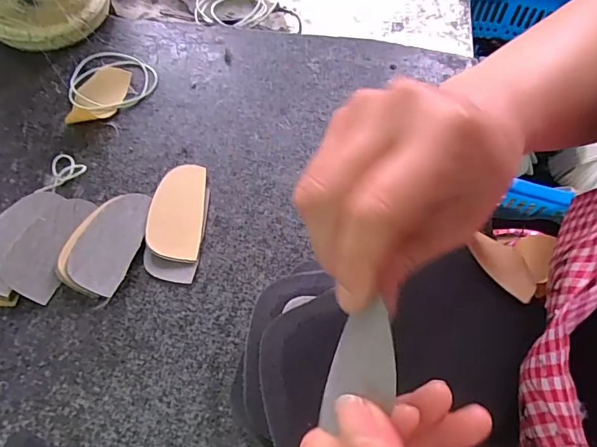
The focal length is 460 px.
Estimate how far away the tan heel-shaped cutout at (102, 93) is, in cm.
34.7
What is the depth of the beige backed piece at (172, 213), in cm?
31.4
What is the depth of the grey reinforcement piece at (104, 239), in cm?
29.9
